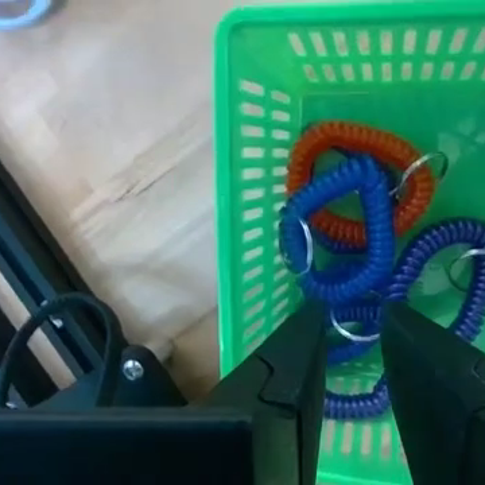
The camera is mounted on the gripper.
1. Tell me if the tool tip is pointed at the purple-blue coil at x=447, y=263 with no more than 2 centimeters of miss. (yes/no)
no
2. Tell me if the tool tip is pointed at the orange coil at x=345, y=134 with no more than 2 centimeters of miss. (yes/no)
no
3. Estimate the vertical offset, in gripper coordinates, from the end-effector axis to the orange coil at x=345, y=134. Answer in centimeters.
3.9 centimeters up
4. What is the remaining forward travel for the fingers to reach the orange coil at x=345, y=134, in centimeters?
7.4 centimeters
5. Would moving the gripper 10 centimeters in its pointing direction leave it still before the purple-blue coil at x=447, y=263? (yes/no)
no
